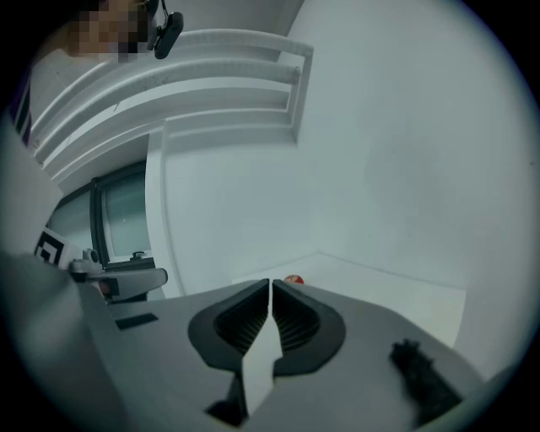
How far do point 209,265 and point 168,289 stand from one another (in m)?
0.296

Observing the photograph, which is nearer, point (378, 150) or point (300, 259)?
point (378, 150)

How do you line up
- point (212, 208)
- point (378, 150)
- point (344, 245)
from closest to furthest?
point (378, 150)
point (344, 245)
point (212, 208)

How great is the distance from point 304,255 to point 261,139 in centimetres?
87.3

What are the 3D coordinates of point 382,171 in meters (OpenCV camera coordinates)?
(0.409, -0.162, 0.364)

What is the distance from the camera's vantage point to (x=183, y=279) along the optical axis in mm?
621

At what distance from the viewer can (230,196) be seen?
739 millimetres

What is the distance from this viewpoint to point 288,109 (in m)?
0.856

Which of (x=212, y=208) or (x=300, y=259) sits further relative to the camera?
(x=300, y=259)

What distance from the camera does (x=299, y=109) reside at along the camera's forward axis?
73.1 centimetres

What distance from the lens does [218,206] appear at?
715mm

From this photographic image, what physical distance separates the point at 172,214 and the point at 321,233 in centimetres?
92.6

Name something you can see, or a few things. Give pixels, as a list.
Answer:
- apple (294, 280)

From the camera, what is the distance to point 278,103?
87.7cm

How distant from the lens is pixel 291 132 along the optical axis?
89.6cm

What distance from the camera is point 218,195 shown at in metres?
0.717

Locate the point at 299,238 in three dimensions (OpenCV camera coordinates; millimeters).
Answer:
(201, 157, 864)

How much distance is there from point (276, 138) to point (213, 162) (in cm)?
47.8
